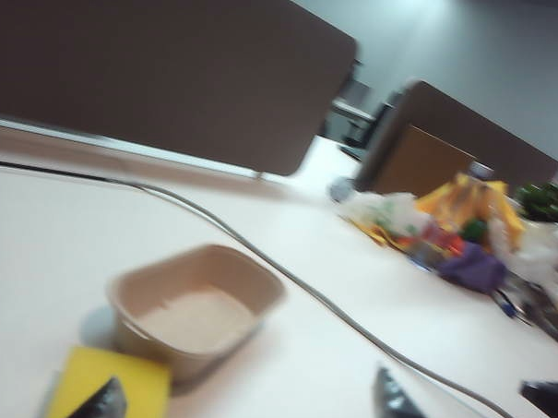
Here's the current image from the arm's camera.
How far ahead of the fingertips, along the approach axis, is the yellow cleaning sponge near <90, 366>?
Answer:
roughly 116 mm
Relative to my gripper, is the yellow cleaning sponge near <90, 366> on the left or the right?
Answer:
left
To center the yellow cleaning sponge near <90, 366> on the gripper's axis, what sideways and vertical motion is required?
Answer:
123 mm left, 118 mm down
